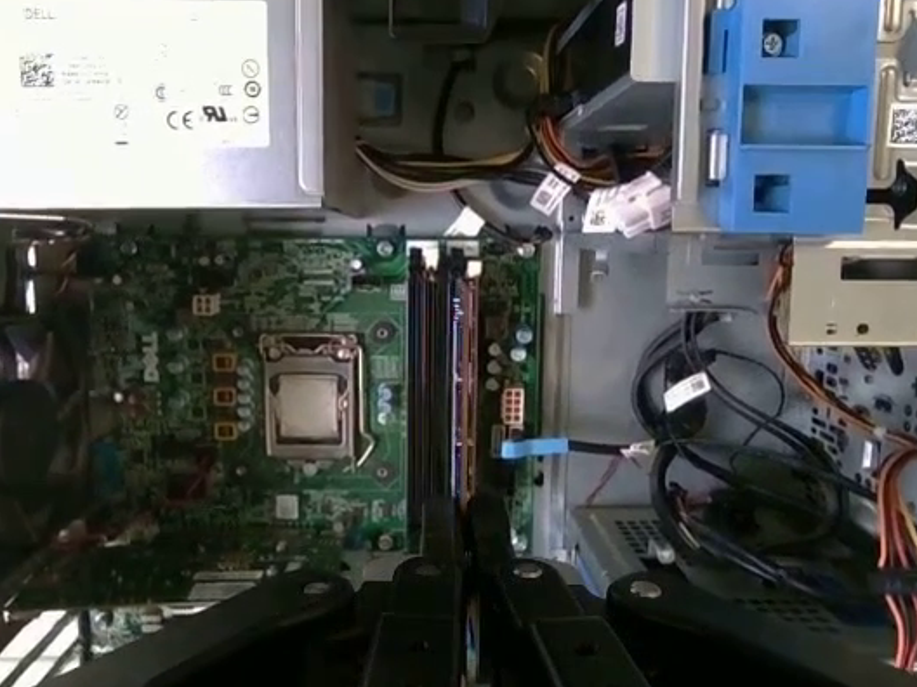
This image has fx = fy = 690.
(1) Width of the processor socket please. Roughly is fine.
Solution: 5 cm
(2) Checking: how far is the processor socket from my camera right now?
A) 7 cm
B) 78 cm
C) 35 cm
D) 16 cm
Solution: C
